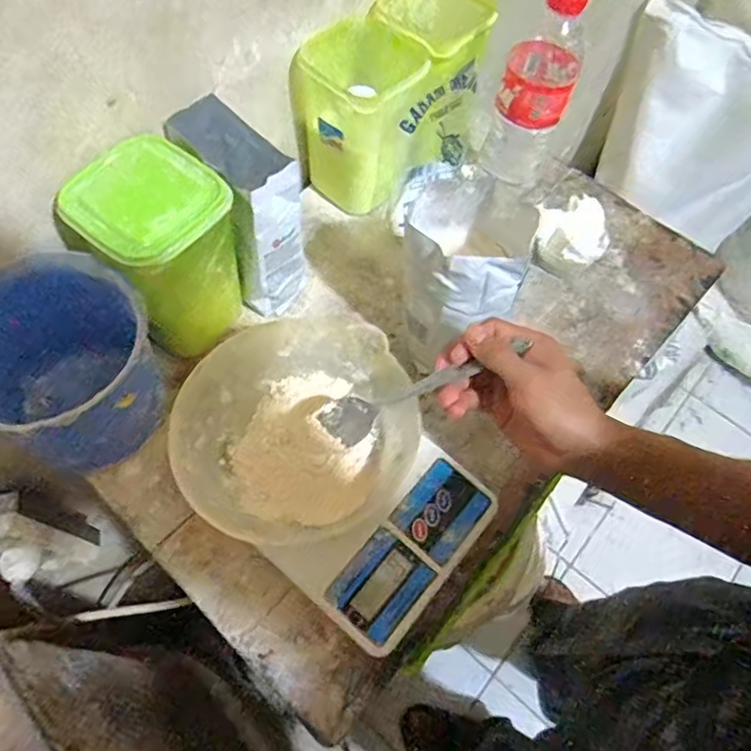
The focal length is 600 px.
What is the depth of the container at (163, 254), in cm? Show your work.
Opposite edges: (87, 165), (236, 320)
Actual size ≈ 17.6 cm
Size in pixels = sqrt((236 - 87)^2 + (320 - 165)^2) = 215 px
Depth = focal length * actual size / size in pixels = 600 * 17.6 / 215 = 49.1 cm
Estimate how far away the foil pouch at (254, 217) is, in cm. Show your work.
Opposite edges: (201, 98), (296, 300)
Actual size ≈ 19.8 cm
Size in pixels = sqrt((296 - 201)^2 + (300 - 98)^2) = 223 px
Depth = focal length * actual size / size in pixels = 600 * 19.8 / 223 = 53.3 cm
